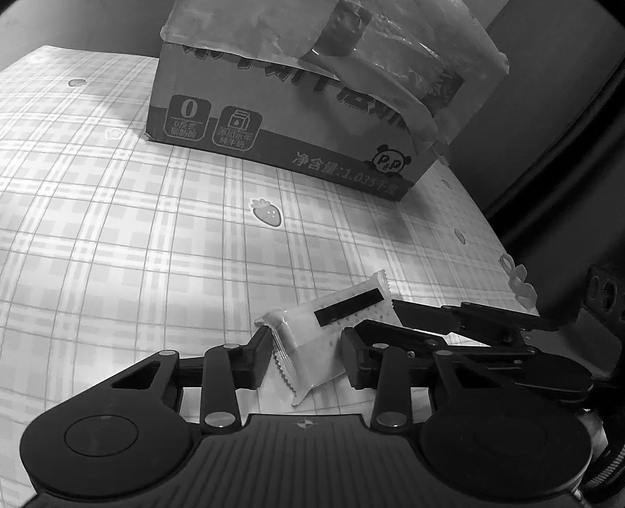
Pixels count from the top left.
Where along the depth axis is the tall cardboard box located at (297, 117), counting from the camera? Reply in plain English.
That's 0.23 metres.
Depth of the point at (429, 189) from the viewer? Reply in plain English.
It's 0.43 metres away.
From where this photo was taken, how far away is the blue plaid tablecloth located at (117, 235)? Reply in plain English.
The camera is 0.16 metres from the blue plaid tablecloth located at (117, 235).
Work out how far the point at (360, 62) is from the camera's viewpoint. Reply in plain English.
About 0.19 metres from the camera.
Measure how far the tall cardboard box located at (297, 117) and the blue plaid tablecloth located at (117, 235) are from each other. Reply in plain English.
I'd say 0.17 metres.
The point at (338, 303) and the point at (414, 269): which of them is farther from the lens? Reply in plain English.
The point at (414, 269) is the farther one.
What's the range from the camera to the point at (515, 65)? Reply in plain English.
Maybe 0.42 metres.
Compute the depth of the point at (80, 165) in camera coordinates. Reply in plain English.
0.17 metres from the camera.
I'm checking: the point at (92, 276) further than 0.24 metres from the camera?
Nope.
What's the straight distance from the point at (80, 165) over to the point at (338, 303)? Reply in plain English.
I get 0.22 metres.
